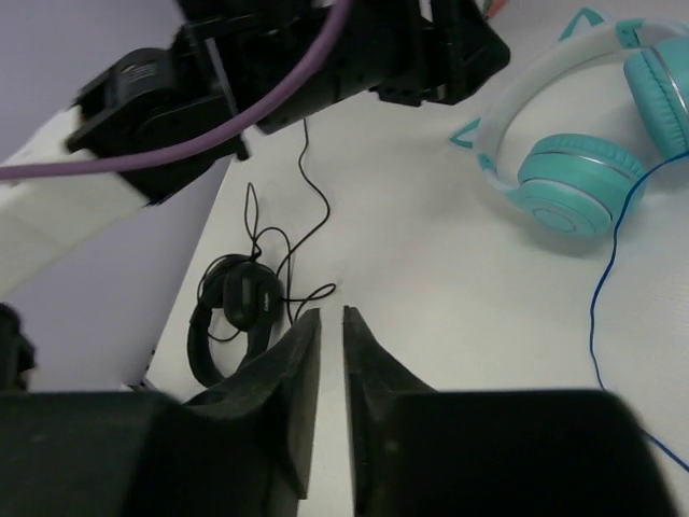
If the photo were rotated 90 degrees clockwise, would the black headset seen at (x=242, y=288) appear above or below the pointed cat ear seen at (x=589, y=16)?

above

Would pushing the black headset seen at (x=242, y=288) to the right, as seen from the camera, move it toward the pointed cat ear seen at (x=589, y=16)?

yes

